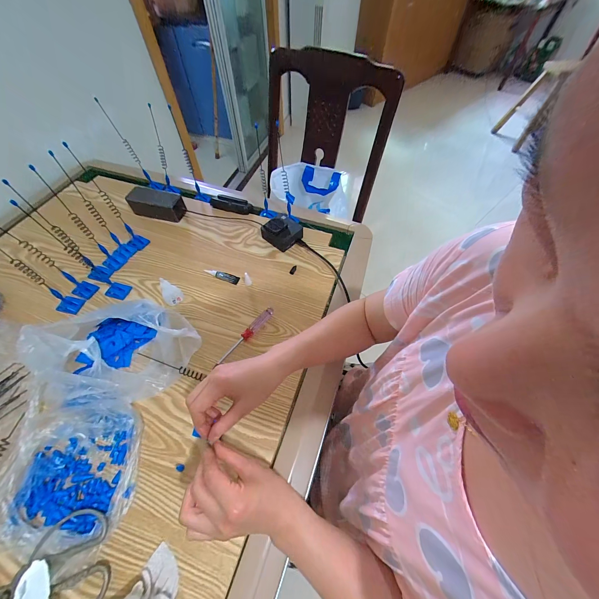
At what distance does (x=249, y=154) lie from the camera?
2.086 meters

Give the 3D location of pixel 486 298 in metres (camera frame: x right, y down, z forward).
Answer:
(0.166, -0.001, 0.230)

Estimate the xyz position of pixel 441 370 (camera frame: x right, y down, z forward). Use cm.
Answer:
(13.9, 7.0, 25.4)

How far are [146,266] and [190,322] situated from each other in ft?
0.650

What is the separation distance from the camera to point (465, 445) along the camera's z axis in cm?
21.3

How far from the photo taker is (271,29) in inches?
57.15

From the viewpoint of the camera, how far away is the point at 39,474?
368mm

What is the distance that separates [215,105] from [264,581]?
271.0 cm

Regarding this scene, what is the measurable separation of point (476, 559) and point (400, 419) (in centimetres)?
12.2

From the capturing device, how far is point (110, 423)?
40.1cm

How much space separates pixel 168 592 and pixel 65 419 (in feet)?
0.903

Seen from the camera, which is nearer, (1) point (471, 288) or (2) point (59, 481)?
(1) point (471, 288)

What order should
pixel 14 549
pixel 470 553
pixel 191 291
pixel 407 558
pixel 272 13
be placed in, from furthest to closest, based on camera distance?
pixel 272 13 → pixel 191 291 → pixel 14 549 → pixel 407 558 → pixel 470 553

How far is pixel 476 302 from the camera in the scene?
237 millimetres

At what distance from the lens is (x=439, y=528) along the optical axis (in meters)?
0.211

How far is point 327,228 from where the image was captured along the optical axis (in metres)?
0.680

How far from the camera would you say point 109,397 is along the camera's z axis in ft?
1.343

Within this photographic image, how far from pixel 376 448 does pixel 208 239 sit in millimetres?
555

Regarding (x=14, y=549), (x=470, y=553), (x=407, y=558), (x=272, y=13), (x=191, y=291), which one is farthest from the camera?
(x=272, y=13)

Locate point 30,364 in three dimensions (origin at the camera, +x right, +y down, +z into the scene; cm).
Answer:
(-37.8, 9.2, 36.5)

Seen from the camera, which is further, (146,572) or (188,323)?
(188,323)

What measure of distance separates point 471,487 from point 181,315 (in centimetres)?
50.3

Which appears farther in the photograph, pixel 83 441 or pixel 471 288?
pixel 83 441
